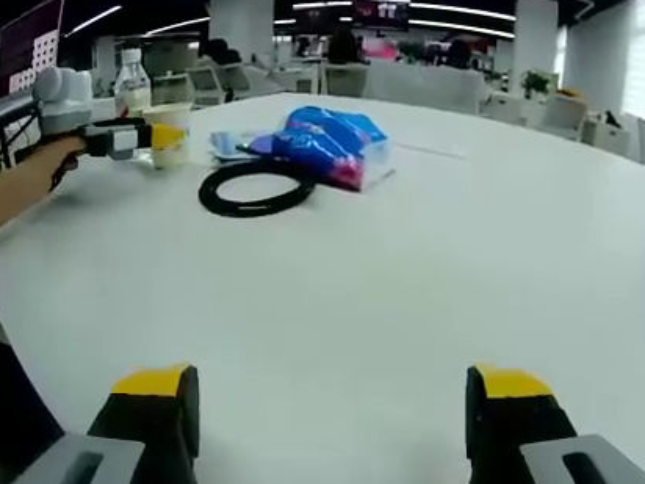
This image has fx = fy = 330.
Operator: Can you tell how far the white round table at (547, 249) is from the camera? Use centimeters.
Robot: 26.8 cm
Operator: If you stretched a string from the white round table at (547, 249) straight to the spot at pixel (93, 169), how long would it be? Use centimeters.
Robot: 61.9 cm
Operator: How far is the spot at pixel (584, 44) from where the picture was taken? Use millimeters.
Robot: 3396 mm
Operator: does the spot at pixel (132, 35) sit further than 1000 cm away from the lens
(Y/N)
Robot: N
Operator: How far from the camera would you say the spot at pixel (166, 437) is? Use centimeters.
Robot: 6.7 cm
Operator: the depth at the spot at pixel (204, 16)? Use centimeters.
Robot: 480.3 cm
